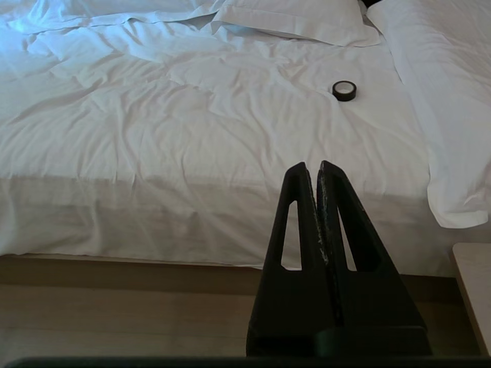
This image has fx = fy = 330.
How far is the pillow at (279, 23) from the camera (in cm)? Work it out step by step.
Actual size ≈ 48.1 cm
Endpoints: (211, 23), (363, 23)
Size in the image = 363 − 211 = 152 px
Distance = focal length × actual size / size in the image = 330 × 48.1 / 152 = 104.4 cm
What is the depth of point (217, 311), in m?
0.991
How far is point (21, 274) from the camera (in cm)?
103.9
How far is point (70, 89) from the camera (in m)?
0.773
